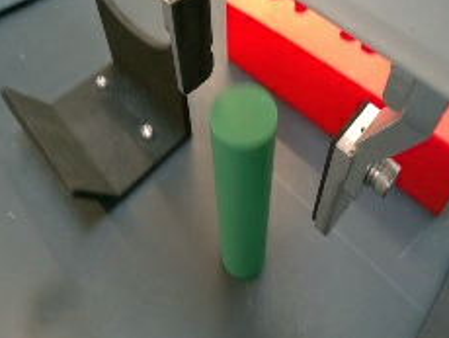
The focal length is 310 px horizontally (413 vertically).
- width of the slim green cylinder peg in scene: 2.8 cm
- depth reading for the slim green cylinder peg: 14.3 cm
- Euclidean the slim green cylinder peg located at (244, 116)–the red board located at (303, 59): 13.9 cm
